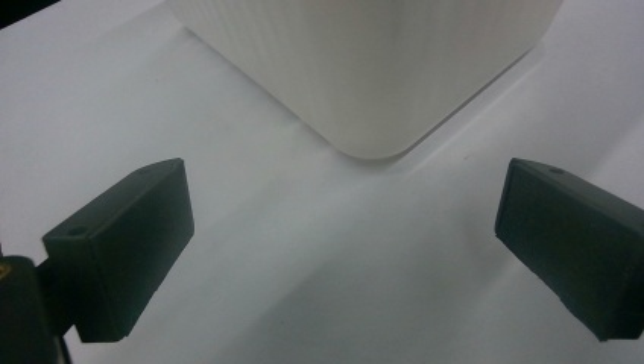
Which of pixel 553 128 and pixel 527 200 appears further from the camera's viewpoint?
pixel 553 128

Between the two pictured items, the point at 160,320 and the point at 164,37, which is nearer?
the point at 160,320

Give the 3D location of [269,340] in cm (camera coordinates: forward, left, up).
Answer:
(11.6, 1.9, -5.6)

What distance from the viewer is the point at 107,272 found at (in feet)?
0.203

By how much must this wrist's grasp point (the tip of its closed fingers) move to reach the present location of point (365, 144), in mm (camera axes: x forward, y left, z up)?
(22, -8, 17)

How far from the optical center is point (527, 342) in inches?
4.01

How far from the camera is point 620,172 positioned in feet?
0.421

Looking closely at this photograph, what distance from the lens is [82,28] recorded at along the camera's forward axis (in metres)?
0.300

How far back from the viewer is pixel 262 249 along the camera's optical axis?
137mm

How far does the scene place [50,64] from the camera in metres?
0.271

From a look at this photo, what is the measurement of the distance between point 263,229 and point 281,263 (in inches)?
0.72

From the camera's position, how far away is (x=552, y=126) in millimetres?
146

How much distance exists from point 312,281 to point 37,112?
0.789 ft

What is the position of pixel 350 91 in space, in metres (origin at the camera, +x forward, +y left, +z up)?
(0.109, -0.009, 0.030)

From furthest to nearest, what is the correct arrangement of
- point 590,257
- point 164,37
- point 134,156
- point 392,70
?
point 164,37, point 134,156, point 392,70, point 590,257

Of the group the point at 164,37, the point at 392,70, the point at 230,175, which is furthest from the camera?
the point at 164,37

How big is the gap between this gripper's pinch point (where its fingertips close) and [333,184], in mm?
39

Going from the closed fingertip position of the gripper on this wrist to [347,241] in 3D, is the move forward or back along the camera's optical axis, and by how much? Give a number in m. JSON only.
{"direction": "forward", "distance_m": 0.021}

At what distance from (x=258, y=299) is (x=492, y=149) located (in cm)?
11.7

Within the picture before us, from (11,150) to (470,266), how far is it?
27.4 centimetres

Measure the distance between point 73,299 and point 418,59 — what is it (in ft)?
0.344

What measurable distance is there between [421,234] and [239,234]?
7.6cm

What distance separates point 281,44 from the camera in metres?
0.122

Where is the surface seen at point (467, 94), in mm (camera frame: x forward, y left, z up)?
(145, -64, 39)

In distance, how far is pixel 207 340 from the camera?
4.73 inches

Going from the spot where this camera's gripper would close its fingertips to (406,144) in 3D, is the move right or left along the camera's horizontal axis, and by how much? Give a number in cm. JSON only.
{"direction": "right", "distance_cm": 2.5}

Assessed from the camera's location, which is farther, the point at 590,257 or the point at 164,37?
the point at 164,37
